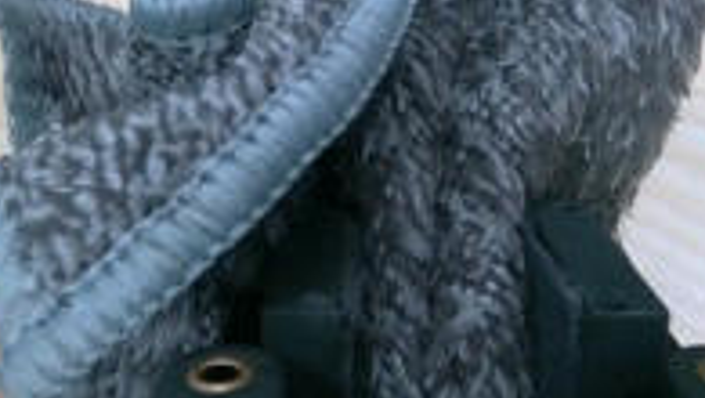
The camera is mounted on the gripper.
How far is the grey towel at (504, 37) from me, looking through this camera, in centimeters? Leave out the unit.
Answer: 9.4
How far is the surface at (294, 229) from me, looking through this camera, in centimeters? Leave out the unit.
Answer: 8.7
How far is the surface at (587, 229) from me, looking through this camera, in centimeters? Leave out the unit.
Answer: 8.8
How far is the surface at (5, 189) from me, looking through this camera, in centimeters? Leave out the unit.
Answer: 7.7
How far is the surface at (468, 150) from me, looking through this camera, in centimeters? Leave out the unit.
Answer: 9.1
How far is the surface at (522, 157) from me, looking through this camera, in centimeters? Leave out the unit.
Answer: 9.0
